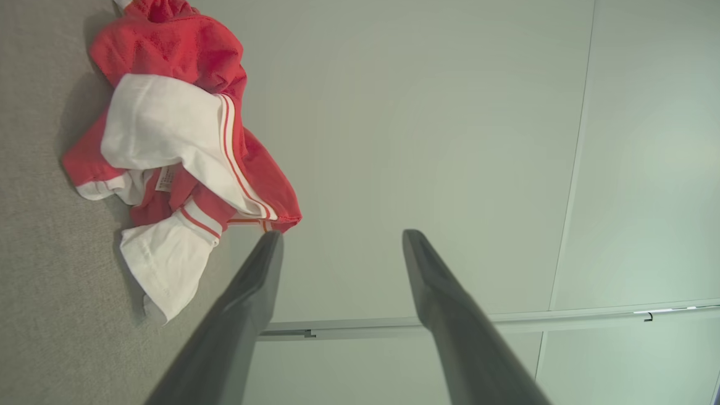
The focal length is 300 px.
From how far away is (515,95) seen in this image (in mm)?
729

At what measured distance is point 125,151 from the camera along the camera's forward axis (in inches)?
6.80

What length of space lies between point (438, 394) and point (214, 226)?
1.009 metres

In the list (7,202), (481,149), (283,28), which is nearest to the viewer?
(7,202)

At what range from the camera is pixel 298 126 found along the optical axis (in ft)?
2.364

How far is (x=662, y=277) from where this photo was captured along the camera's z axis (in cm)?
90.4

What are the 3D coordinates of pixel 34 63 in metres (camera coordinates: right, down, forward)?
(-0.163, -0.070, 0.136)

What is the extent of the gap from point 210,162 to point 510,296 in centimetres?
91.1

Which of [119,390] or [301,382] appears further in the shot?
[301,382]

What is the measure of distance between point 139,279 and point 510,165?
0.792 metres

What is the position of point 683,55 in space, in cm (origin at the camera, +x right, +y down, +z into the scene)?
(79.9, -36.2, 72.6)

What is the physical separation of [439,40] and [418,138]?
223 mm

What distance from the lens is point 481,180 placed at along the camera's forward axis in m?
0.785

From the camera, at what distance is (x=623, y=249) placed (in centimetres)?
86.4

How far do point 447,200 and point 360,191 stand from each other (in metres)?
0.225

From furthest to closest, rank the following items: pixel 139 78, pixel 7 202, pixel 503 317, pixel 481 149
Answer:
pixel 503 317
pixel 481 149
pixel 139 78
pixel 7 202

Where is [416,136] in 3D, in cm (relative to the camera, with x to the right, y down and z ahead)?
(13.6, -16.1, 74.5)

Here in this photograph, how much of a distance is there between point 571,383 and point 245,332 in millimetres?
1298

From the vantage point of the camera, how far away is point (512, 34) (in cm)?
69.0

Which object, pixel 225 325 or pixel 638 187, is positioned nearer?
pixel 225 325

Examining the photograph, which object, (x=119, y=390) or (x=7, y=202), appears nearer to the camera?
(x=7, y=202)

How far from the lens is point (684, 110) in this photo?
0.764 metres

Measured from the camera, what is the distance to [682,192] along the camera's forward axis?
828mm
